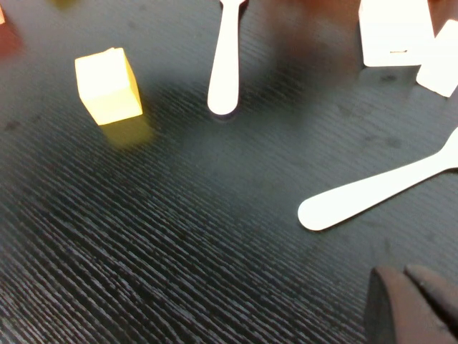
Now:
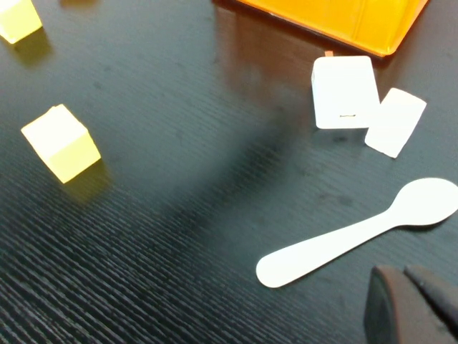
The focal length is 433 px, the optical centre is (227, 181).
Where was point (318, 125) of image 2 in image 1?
[365, 63]
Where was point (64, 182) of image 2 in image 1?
[100, 124]
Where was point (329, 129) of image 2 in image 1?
[378, 67]
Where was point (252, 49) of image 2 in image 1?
out of view
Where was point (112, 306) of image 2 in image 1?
[154, 245]
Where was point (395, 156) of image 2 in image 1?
[448, 95]
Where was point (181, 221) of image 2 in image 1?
[220, 164]
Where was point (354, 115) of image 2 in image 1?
[405, 51]
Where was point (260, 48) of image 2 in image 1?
out of view
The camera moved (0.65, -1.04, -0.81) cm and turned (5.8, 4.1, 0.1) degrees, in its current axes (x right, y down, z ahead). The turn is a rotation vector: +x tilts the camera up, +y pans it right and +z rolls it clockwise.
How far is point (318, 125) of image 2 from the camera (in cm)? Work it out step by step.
In image 1: (365, 63)
Lens distortion: small
Corrected for the turn = (365, 63) rotated by (-5.8, -4.1, -0.1) degrees = (329, 111)
Shift in y = 111 − 125 = -14 px
Pixels from centre = 111 − 181 = -70 px
Depth = (focal length × move down − pixels from centre × move ahead) / shift = (433 × (-1.04) − (-70) × (-0.81)) / (-14) = (-450.32 − 56.7) / (-14) = -507.02 / (-14) = 36.2 cm
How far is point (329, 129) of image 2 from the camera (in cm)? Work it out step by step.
In image 1: (378, 67)
Lens distortion: small
Corrected for the turn = (378, 67) rotated by (-5.8, -4.1, -0.1) degrees = (341, 115)
Shift in y = 115 − 129 = -14 px
Pixels from centre = 115 − 181 = -66 px
Depth = (focal length × move down − pixels from centre × move ahead) / shift = (433 × (-1.04) − (-66) × (-0.81)) / (-14) = (-450.32 − 53.46) / (-14) = -503.78 / (-14) = 36.0 cm
